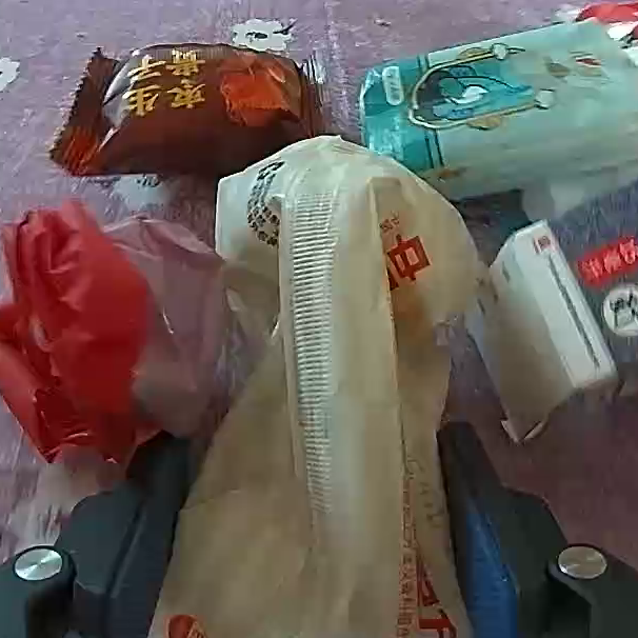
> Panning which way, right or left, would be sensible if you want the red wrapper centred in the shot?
left
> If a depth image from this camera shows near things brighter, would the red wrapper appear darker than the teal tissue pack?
no
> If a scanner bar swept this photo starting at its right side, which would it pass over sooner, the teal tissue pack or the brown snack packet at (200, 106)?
the teal tissue pack
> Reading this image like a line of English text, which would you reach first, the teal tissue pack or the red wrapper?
the red wrapper
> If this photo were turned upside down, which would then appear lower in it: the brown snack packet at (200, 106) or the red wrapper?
the brown snack packet
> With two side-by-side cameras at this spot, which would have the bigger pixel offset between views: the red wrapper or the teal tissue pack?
the red wrapper
